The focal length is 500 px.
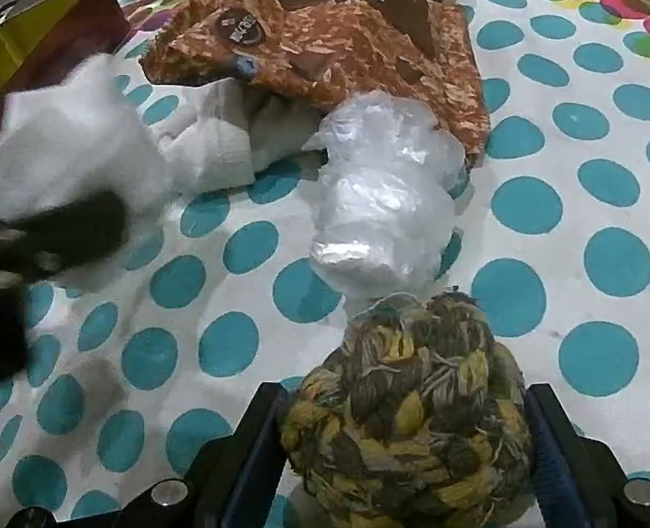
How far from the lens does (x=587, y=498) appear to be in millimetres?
67

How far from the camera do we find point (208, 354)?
172 millimetres

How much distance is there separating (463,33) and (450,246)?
0.127 m

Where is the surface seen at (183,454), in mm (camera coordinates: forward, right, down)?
(154, -48, 62)

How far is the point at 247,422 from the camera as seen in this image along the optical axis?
0.102m

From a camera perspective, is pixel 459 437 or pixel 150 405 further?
pixel 150 405

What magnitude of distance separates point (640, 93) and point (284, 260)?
168 millimetres

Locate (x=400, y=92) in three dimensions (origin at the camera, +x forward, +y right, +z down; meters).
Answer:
(0.179, 0.027, -0.064)

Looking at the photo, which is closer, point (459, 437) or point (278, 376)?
point (459, 437)

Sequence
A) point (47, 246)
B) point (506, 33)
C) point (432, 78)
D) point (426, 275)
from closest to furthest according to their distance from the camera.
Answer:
point (47, 246)
point (426, 275)
point (432, 78)
point (506, 33)

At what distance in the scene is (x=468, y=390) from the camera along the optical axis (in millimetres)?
91

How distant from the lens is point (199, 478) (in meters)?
0.086

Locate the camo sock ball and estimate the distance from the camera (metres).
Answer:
[407, 439], 0.089 metres

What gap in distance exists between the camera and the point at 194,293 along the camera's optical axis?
0.189 m

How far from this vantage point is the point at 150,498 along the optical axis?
0.076 m

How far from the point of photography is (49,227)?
0.117m

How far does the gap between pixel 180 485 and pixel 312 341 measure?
87 millimetres

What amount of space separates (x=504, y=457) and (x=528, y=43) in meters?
0.204
